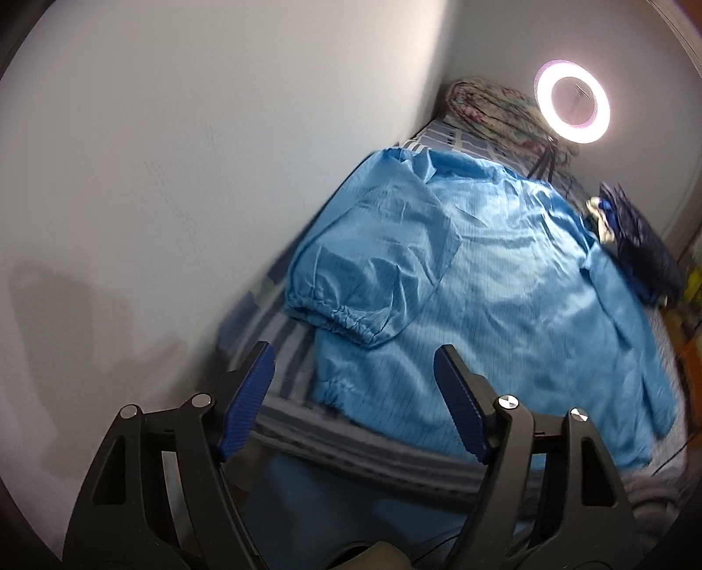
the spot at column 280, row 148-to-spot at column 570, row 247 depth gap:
0.241 m
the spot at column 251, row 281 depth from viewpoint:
0.284 m
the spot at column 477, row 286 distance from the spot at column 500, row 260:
0.091 m
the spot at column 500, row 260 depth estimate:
0.371 m
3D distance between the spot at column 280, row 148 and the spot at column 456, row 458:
0.325 m
